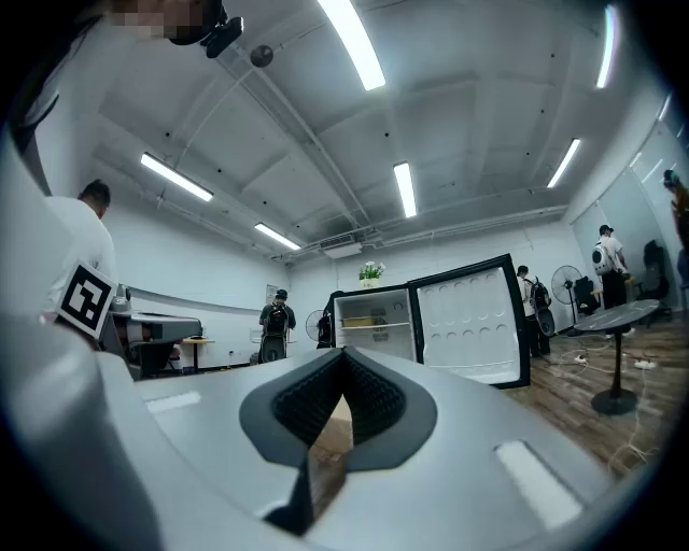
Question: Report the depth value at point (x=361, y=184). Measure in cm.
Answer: 292.6cm

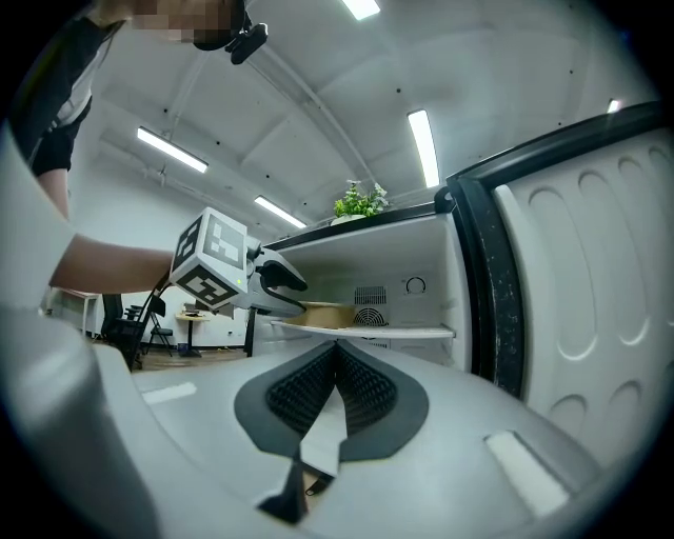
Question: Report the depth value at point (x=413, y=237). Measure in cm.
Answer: 23.7cm

